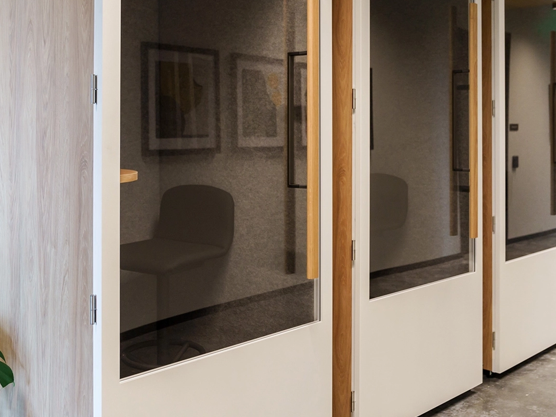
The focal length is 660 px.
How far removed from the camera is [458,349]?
326 cm

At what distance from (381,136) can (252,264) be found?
2.83 feet

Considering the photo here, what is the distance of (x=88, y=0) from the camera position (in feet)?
5.77

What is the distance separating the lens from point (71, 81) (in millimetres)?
1828

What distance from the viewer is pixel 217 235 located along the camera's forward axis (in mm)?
2154

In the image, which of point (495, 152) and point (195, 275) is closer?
point (195, 275)

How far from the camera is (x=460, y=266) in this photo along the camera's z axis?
3239 millimetres

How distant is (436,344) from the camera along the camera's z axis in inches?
122

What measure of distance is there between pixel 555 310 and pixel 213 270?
2771 millimetres

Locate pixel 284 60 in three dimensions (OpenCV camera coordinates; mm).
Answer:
(23, -525, 2302)

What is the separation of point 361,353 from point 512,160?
1.60 meters

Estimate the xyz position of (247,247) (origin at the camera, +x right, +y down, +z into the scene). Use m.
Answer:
(-0.11, 0.13, 2.24)

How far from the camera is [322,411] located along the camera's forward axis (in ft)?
8.20

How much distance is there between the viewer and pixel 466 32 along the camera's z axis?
3.19 m

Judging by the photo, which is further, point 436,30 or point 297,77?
point 436,30

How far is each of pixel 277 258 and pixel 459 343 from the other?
4.44ft

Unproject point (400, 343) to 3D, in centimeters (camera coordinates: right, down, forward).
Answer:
(53, 58, 290)

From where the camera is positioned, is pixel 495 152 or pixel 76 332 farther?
pixel 495 152

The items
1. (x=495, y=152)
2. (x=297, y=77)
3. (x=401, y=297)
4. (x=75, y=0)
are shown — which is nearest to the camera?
(x=75, y=0)

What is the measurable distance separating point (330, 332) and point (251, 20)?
118 centimetres

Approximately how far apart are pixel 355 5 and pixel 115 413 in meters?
1.75

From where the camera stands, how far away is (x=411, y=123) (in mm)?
2910

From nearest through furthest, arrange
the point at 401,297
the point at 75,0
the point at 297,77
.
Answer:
the point at 75,0 → the point at 297,77 → the point at 401,297
